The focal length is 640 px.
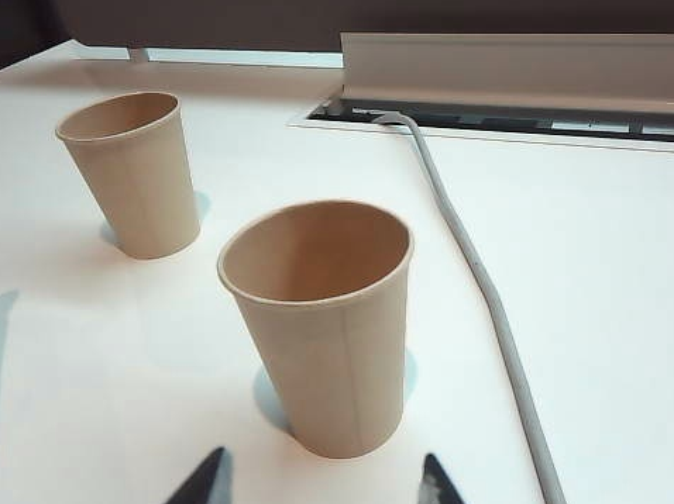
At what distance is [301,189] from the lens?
1.619 ft

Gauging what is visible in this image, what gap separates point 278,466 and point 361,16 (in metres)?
0.51

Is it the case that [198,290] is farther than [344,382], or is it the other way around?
[198,290]

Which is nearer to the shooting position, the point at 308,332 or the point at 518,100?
the point at 308,332

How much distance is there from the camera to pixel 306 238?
28.6 cm

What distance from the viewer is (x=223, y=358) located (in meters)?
0.35

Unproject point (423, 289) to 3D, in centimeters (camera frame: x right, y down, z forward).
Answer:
(5.0, 2.2, 36.9)

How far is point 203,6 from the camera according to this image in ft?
2.41

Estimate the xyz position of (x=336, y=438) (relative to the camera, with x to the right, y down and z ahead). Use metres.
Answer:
(0.000, 0.078, 0.274)

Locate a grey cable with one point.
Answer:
(492, 304)

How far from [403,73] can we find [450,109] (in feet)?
0.24

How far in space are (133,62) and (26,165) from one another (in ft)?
0.97

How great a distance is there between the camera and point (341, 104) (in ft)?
2.08

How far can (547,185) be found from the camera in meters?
0.45

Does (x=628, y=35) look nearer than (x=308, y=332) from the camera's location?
No

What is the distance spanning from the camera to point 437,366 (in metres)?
0.32

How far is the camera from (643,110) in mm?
535

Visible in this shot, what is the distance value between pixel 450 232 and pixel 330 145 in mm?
180
